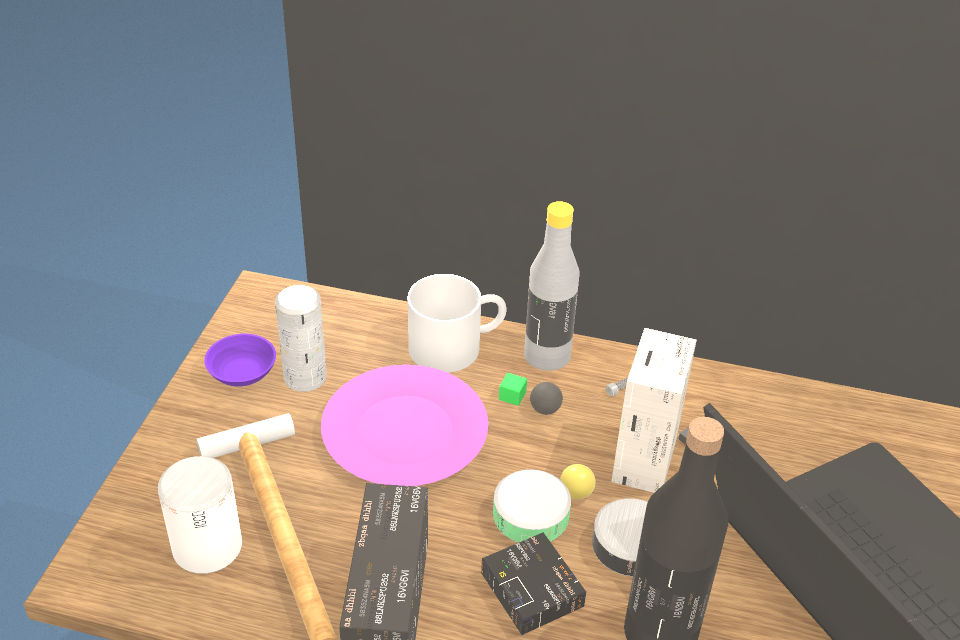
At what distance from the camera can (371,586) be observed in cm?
113.1

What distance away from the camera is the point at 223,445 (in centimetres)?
135.7

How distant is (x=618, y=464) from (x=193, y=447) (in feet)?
1.625

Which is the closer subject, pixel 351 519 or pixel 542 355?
pixel 351 519

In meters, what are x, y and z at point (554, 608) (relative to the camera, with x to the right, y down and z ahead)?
(0.076, 0.294, 1.201)

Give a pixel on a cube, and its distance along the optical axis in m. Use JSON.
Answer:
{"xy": [512, 389], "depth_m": 1.432}

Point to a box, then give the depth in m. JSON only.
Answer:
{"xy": [533, 583], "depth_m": 1.217}

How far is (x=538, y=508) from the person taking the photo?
128.2 centimetres

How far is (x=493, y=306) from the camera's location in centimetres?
187.6

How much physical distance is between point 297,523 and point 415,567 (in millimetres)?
207

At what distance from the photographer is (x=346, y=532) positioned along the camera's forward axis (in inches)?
50.95

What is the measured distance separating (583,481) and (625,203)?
51.7 cm

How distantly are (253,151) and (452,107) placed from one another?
1555mm

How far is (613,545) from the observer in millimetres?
1247

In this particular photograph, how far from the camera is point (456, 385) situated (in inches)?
57.10

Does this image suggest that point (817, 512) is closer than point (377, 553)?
No

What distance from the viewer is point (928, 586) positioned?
4.089 ft

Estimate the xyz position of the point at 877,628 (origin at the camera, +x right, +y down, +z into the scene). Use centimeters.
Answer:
(35.8, 27.8, 106.2)

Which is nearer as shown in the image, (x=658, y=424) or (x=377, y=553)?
(x=377, y=553)
